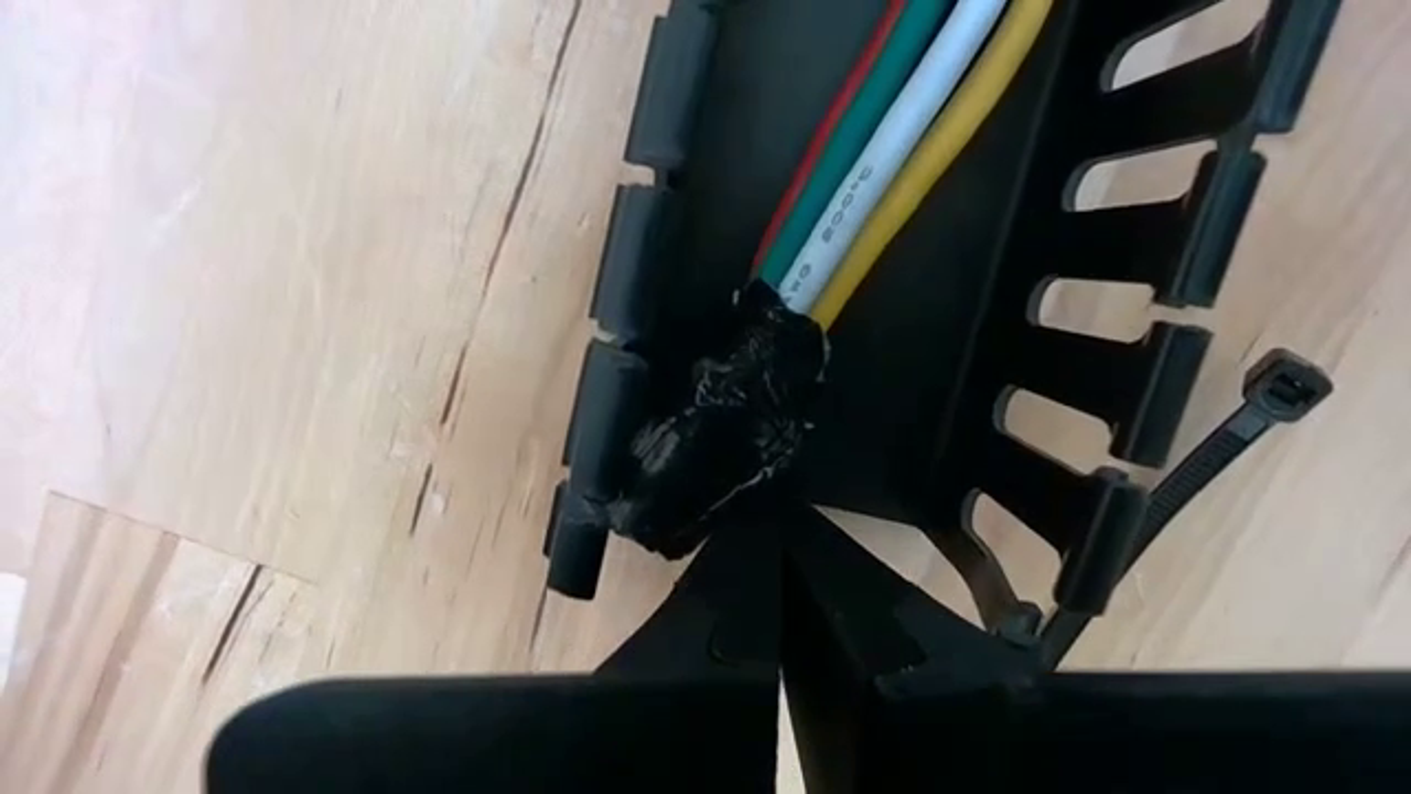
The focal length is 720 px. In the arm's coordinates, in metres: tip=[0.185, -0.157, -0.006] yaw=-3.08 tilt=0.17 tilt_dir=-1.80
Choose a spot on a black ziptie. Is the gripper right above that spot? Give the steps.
Black ziptie: at (1202, 453)
Spot straight below the gripper: (773, 522)
Error right in the picture: about 0.061 m
Error up in the picture: about 0.013 m
Picture right, in the arm's axes = (cos(yaw), sin(yaw)) = (cos(-3.08), sin(-3.08)) = (-0.998, -0.062)
Picture up, in the arm's axes = (-sin(yaw), cos(yaw)) = (0.062, -0.998)
Move = error right * picture right + error up * picture up = 0.061 * (-0.998, -0.062) + 0.013 * (0.062, -0.998) = (-0.060, -0.017) m
Goal = tip + move = (0.185, -0.157) + (-0.060, -0.017) = (0.125, -0.174) m
Length of the move = sqrt((-0.060)^2 + (-0.017)^2) = 0.062 m
Lined up (within 0.02 m)? 0.062 >= 0.02, so no
